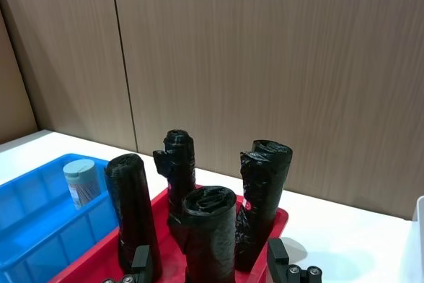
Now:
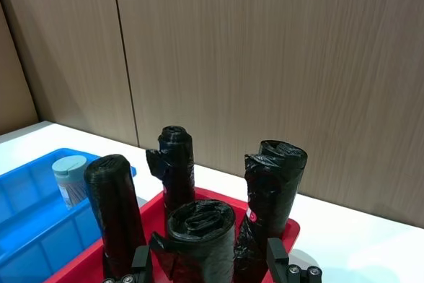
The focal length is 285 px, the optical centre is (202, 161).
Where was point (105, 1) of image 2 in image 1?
[106, 17]
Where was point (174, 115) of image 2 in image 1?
[172, 121]
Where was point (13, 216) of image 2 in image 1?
[25, 216]
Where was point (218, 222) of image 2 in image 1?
[222, 202]
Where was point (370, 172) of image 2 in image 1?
[349, 168]
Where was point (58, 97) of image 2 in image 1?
[57, 106]
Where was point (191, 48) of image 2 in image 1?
[187, 60]
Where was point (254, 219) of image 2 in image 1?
[249, 208]
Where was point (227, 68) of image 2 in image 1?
[220, 78]
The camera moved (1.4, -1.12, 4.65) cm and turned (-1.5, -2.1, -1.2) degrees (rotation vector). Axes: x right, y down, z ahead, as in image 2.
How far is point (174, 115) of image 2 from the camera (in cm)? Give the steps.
In image 1: (172, 121)
Lens distortion: small
Corrected for the turn = (172, 121) rotated by (1.5, 2.1, 1.2) degrees = (183, 113)
Shift in x = 183 - 174 = 9 px, too small to triangulate
Depth ≈ 57.1 cm
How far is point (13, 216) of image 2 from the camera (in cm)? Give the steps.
In image 1: (25, 216)
Lens distortion: small
Corrected for the turn = (25, 216) rotated by (1.5, 2.1, 1.2) degrees = (39, 204)
Shift in x = 39 - 13 = 26 px
Pixels from centre = 39 - 202 = -163 px
Depth = (focal length × move right - pixels from centre × move ahead) / shift = (285 × 1.4 - (-163) × 4.65) / 26 = (399 - (-757.95)) / 26 = 1156.95 / 26 = 44.5 cm
